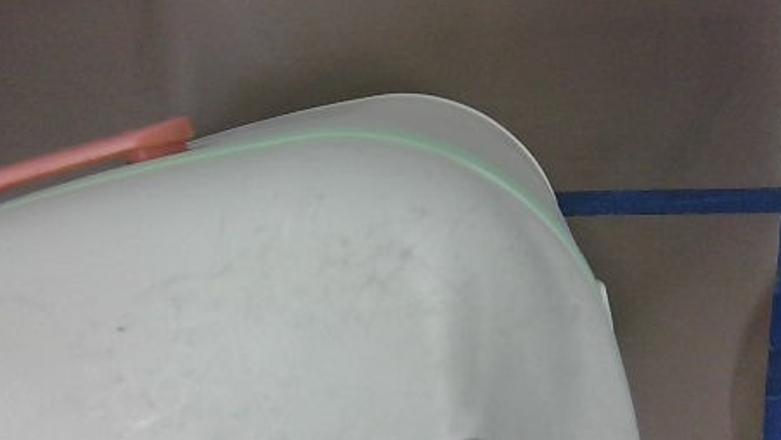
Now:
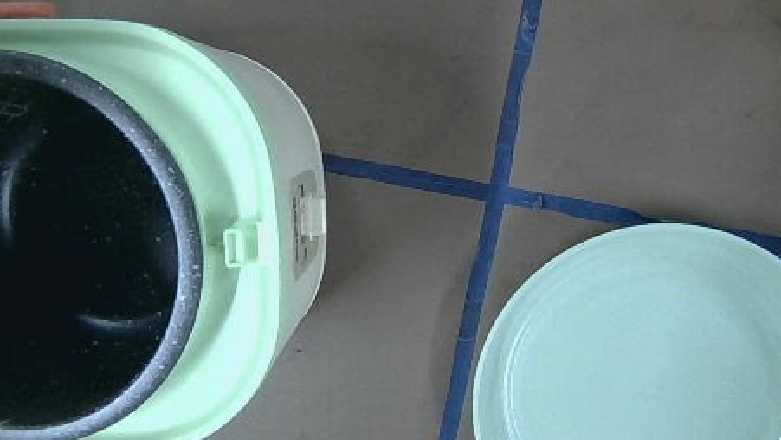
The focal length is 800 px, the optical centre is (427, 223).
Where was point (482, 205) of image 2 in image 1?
[776, 218]
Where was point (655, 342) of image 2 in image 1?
out of view
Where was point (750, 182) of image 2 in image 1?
out of view
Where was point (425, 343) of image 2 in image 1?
[721, 411]
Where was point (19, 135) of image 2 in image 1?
hidden
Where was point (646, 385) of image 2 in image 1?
out of view
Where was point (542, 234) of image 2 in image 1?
out of view
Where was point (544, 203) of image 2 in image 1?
out of view
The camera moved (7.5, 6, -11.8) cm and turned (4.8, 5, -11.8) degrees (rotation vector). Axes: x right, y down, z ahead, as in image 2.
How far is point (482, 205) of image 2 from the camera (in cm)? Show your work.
In image 1: (776, 218)
Lens distortion: small
Corrected for the turn = (776, 218) rotated by (-4.8, -5, 11.8) degrees = (685, 346)
Parallax in x = 685 - 482 = 203 px
Pixels from centre = 685 - 427 = 258 px
Depth = (focal length × move right - pixels from centre × move ahead) / parallax = (800 × 7.5 - 258 × (-11.8)) / 203 = (6000 - (-3044.4)) / 203 = 9044.4 / 203 = 44.6 cm
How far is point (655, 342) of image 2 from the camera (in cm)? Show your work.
In image 1: out of view, so can't triangulate
Depth by eye ≈ 44.3 cm
